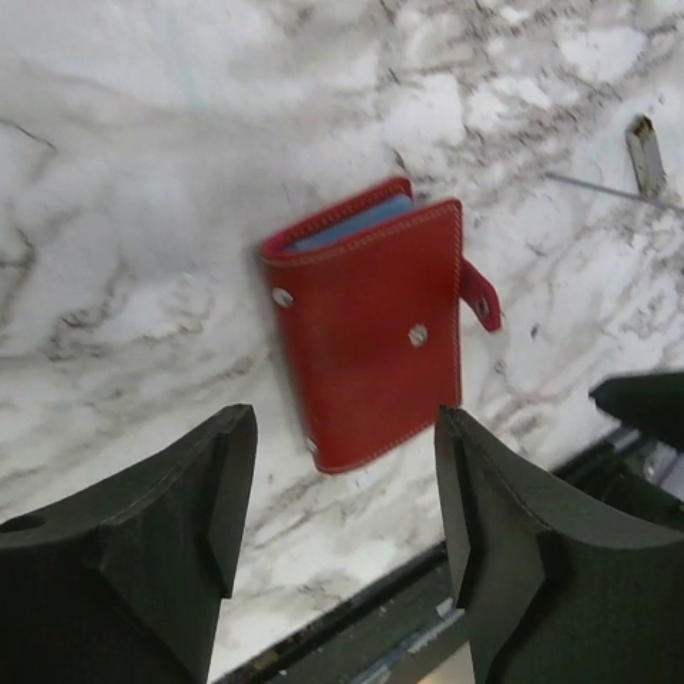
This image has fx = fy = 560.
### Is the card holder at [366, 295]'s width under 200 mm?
yes

